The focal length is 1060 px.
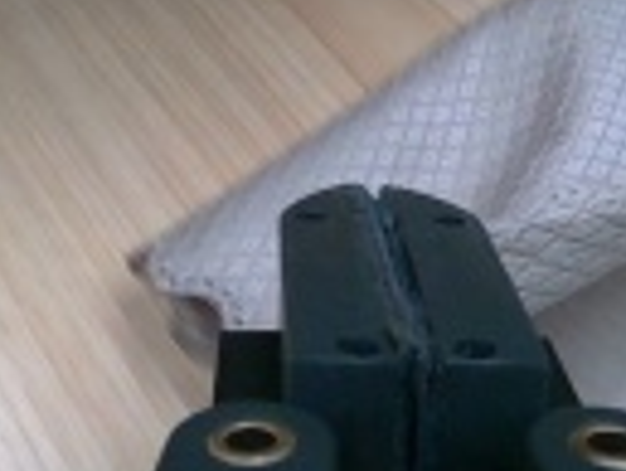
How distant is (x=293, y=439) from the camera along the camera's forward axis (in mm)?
72

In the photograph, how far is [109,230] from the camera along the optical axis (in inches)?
5.99

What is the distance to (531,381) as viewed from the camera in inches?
3.01

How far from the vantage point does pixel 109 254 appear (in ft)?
0.491

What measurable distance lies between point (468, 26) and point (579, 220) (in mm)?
45

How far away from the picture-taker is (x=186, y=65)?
17.0cm

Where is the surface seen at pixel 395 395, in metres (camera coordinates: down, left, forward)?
(0.012, -0.006, 0.078)

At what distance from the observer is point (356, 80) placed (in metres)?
0.167

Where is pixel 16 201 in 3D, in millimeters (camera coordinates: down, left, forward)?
(-5, 44, 156)

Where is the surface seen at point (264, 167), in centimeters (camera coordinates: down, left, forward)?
(-1.0, 0.7, 15.3)

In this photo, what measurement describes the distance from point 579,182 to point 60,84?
0.084 m

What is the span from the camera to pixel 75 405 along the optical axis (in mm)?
136

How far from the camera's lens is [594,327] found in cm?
13.2

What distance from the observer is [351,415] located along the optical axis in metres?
0.078
